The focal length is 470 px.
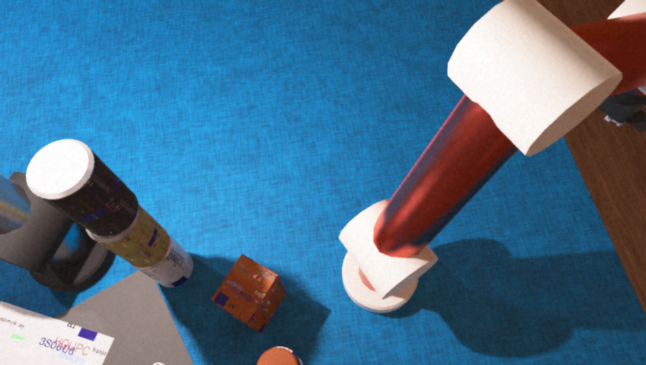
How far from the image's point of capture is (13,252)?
616 mm

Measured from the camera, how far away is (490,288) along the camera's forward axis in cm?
75.4

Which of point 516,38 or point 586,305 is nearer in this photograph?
point 516,38

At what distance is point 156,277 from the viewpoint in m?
0.708

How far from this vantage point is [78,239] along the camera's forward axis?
2.405ft

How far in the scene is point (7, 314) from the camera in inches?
29.90

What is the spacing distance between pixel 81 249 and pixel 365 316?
18.35 inches

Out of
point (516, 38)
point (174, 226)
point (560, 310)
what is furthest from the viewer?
point (174, 226)

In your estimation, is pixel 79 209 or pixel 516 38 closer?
pixel 516 38

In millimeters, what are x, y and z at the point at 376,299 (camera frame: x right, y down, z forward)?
(83, 181, 718)

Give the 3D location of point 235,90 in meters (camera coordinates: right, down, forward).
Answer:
(-0.176, -0.187, 0.938)

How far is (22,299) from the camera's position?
2.528ft

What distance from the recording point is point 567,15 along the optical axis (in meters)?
1.994

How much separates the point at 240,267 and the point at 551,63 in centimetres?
47.3

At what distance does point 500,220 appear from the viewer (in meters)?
0.803

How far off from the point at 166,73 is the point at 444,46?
0.580 meters

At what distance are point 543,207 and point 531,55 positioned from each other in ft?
1.733
